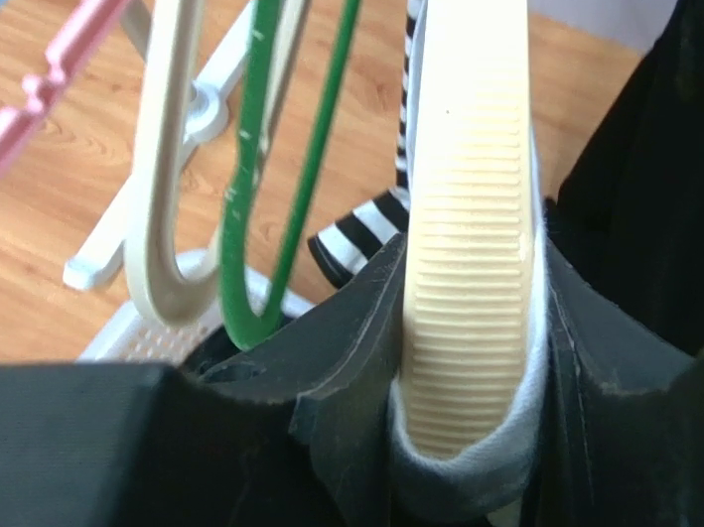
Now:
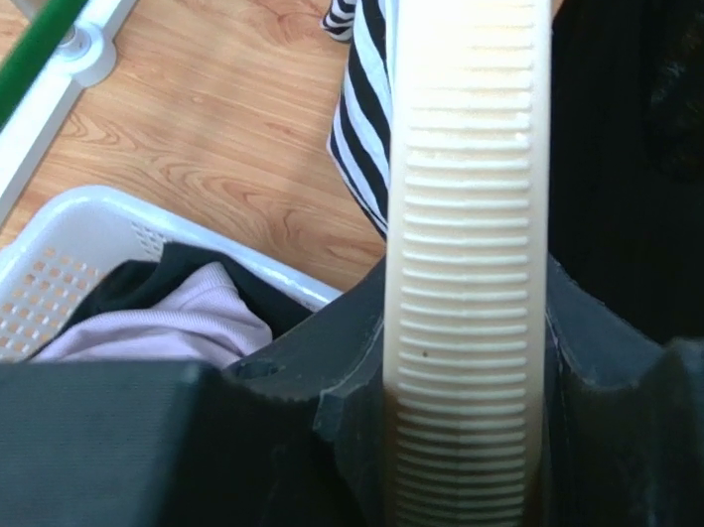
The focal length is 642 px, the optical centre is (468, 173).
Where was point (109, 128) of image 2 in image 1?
[217, 184]
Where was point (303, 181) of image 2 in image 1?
hidden
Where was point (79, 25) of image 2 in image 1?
[198, 86]
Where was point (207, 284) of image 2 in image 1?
hidden
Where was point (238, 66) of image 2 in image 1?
[337, 133]
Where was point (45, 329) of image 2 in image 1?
hidden
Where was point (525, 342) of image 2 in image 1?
moved
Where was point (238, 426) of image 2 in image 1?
on the gripper
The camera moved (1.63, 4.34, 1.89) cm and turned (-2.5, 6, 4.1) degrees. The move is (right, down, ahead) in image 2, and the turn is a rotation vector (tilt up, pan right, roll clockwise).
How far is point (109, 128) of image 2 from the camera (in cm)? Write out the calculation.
In image 1: (217, 184)
Lens distortion: small
Corrected for the turn = (217, 184) rotated by (2.5, -6, -4.1) degrees = (137, 177)
Shift in y = 177 − 128 = 49 px
Pixels from centre = 177 − 173 = 4 px
Depth = (focal length × move down − pixels from centre × move ahead) / shift = (642 × 4.34 − 4 × 1.89) / 49 = (2786.28 − 7.56) / 49 = 2778.72 / 49 = 56.7 cm
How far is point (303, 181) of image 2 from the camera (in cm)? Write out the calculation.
In image 1: hidden, so can't triangulate
Depth ≈ 55.5 cm
